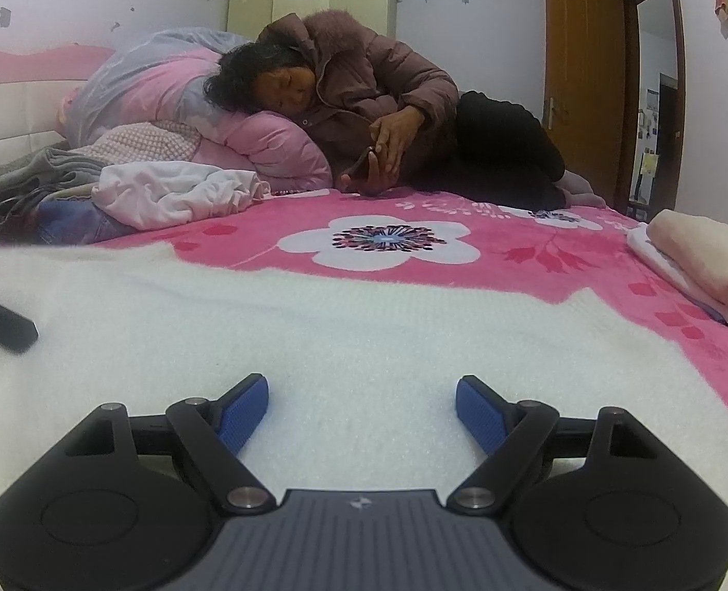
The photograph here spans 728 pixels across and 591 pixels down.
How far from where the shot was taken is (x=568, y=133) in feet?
6.47

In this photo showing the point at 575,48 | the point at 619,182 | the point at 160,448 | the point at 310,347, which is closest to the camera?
the point at 160,448

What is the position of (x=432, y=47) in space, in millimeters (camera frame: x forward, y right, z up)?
(2199, 470, 1681)

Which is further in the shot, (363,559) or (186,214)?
(186,214)

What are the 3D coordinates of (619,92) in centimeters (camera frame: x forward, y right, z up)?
(194.2, 175.7, 139.3)

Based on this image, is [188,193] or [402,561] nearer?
[402,561]

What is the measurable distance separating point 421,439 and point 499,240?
44.7 centimetres

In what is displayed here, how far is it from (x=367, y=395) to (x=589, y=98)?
2610 millimetres

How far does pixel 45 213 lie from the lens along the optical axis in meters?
0.40

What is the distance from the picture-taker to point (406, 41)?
87.12 inches

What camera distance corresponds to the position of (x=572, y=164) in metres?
2.06

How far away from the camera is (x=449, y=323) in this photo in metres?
0.19

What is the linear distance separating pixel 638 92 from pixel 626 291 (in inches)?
106.35

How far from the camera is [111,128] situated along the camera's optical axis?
749 mm

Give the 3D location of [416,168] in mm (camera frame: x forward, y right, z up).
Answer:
(900, 128, 309)

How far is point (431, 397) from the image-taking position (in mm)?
140

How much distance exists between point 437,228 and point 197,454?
20.23 inches

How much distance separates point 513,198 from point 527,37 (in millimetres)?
2105

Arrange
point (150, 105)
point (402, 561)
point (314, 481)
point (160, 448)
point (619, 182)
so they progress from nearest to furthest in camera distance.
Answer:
point (402, 561) → point (160, 448) → point (314, 481) → point (150, 105) → point (619, 182)

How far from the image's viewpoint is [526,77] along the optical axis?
6.926ft

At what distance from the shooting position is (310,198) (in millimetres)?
736

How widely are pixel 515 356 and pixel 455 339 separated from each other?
3.0 cm

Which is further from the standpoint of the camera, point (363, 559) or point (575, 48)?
point (575, 48)
